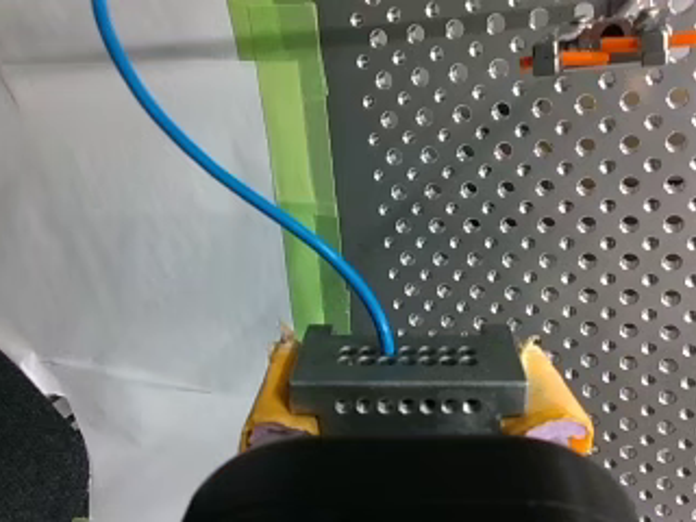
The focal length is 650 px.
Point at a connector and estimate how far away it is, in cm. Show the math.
Position in the image: (412, 357)
Opposite edges: (290, 379), (525, 379)
Apparent span = 525 - 290 = 235 px
Actual span ~ 4.1 cm
Depth = focal length * actual span / apparent span = 650 * 4.1 / 235 = 11.3 cm
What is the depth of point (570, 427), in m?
0.114
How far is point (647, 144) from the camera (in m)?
0.310
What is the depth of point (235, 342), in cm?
46.4
